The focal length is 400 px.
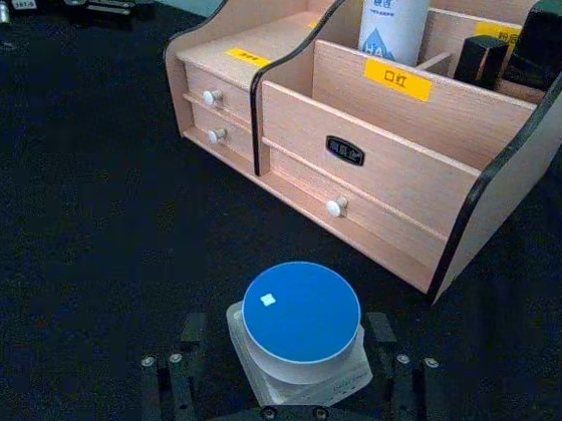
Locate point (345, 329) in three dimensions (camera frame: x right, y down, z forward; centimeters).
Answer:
(2.9, 5.3, 17.7)

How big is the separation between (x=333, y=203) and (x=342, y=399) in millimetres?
125

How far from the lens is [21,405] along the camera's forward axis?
0.202m

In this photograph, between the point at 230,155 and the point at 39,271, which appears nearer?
the point at 39,271

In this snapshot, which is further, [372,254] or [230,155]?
[230,155]

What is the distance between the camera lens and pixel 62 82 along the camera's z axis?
48.6 centimetres

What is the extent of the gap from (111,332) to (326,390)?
13.1 centimetres

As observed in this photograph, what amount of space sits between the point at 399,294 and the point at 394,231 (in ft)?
0.132

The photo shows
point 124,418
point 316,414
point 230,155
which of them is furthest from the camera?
point 230,155

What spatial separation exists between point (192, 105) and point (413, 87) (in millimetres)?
207

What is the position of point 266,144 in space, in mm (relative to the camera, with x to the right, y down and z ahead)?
(-12, -52, 314)

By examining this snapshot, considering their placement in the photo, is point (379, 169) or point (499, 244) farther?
point (499, 244)

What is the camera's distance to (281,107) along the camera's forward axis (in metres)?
0.275

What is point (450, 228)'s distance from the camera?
22.2cm

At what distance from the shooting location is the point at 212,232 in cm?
29.4

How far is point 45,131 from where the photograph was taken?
399 mm

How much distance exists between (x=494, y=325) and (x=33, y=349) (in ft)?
0.879

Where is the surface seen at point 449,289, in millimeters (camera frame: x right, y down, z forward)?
(106, 50, 254)

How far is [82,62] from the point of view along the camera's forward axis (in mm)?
532

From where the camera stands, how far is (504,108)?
22.4cm

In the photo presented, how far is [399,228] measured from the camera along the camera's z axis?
25.5 cm

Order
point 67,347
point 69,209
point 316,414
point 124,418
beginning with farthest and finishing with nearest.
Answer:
1. point 69,209
2. point 67,347
3. point 124,418
4. point 316,414

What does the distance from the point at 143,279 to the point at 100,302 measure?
2.9cm
